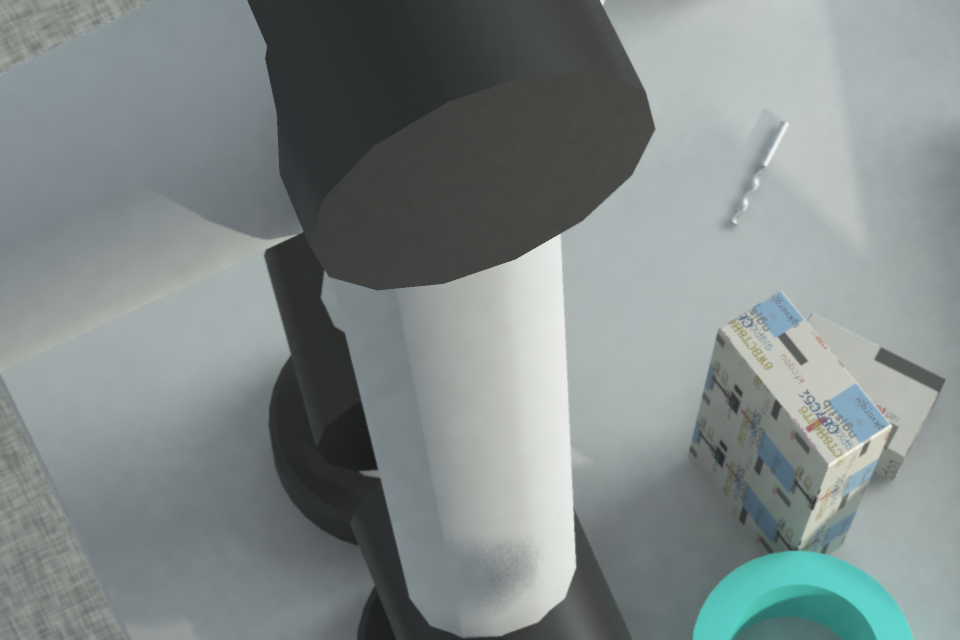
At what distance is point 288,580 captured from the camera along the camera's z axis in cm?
125.6

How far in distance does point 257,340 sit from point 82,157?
2.164ft

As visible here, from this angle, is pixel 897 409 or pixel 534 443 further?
pixel 897 409

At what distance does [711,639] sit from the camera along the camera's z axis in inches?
47.04

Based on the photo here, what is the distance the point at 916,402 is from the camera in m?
1.272

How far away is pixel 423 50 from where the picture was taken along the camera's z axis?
0.621m

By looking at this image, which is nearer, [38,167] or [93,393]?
[38,167]

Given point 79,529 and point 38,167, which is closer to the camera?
point 38,167

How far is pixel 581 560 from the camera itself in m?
1.104

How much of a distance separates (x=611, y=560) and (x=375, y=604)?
13.3 centimetres

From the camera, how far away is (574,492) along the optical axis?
1.281 metres

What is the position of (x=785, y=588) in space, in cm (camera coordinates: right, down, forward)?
(15.4, 13.6, 121.2)

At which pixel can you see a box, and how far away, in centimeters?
[785,432], 114.6 centimeters

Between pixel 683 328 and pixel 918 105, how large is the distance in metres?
0.204

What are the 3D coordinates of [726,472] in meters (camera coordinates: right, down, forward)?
(0.128, 0.079, 1.248)

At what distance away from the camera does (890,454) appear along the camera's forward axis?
4.143 ft

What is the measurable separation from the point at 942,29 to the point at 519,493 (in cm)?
60.6

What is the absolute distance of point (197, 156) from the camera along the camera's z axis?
0.657m
